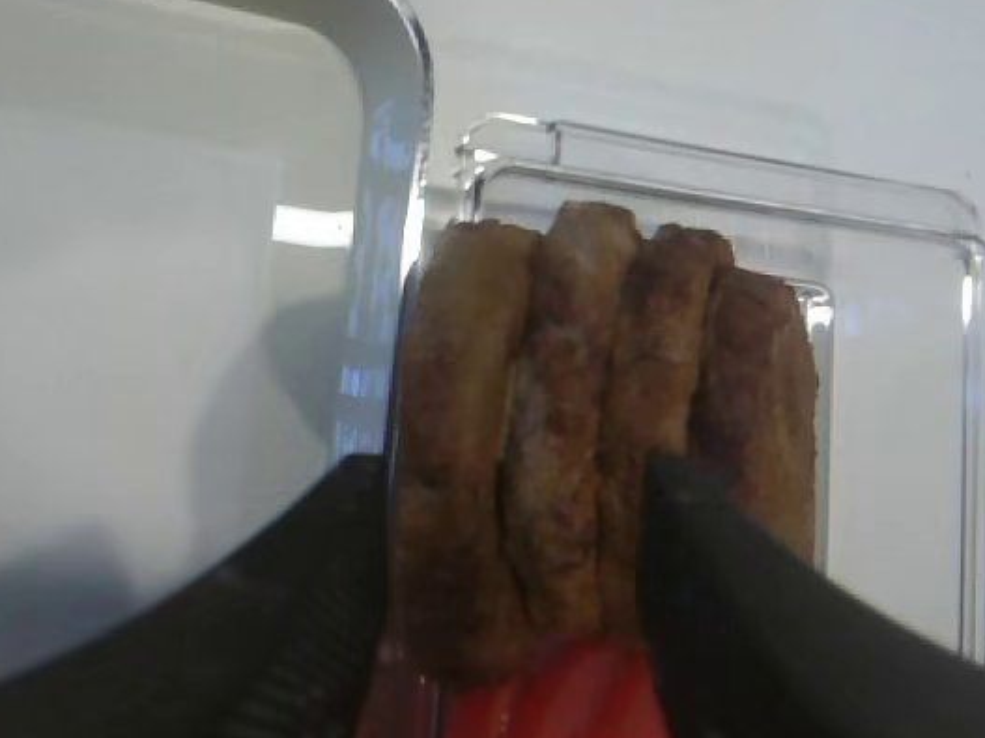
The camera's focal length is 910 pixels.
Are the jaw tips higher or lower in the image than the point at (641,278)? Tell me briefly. In the image, the jaw tips appear lower than the point at (641,278).
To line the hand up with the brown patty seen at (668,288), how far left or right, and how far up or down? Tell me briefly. Go 2.8cm right and 1.5cm up.
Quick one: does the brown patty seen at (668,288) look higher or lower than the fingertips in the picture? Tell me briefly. In the picture, the brown patty seen at (668,288) appears higher than the fingertips.
